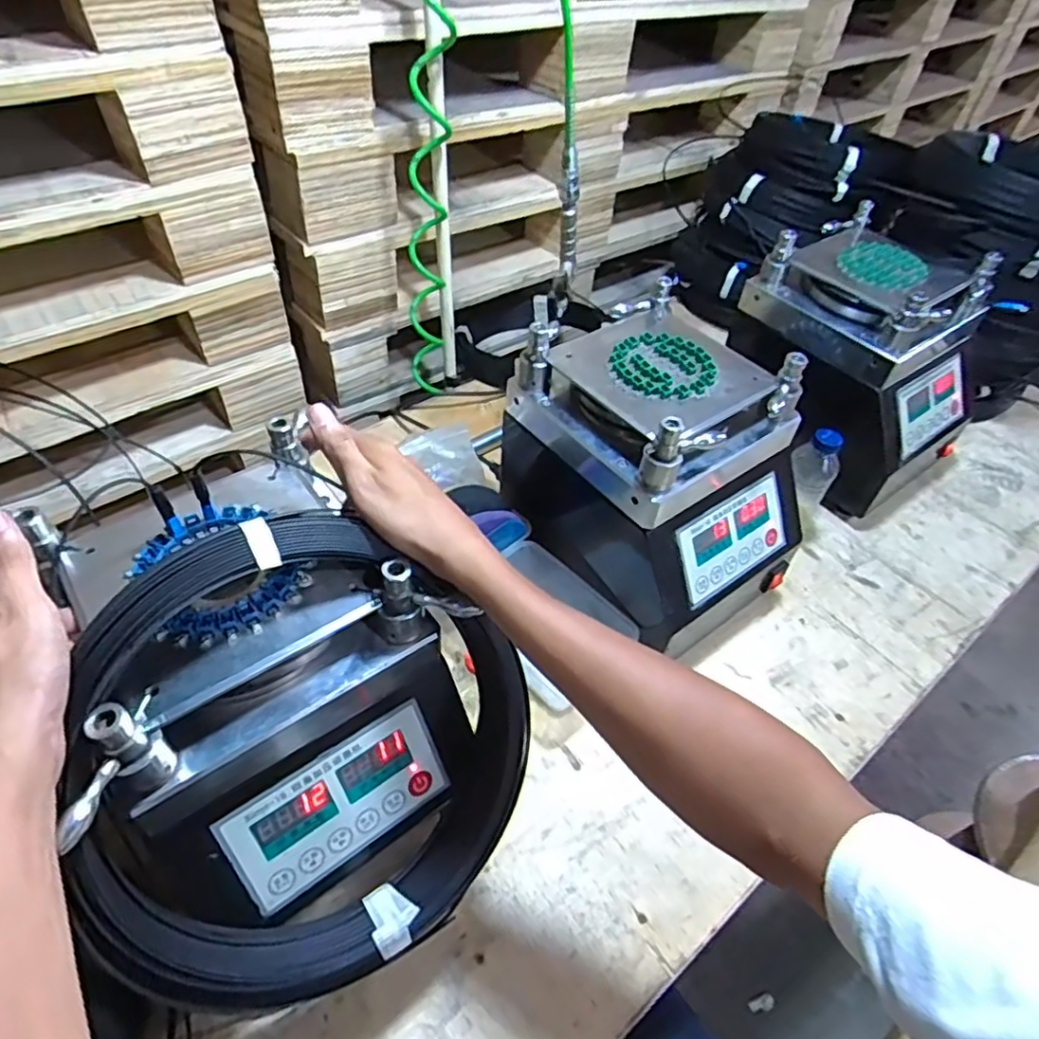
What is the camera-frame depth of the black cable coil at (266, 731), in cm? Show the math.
Opposite edges: (289, 515), (289, 1008)
Actual size across the line of sight ≈ 31.9 cm
Apparent size = 1008 - 515 = 493 px
Focal length ≈ 650 px
Depth = focal length · actual size / apparent size = 650 · 31.9 / 493 = 42.1 cm
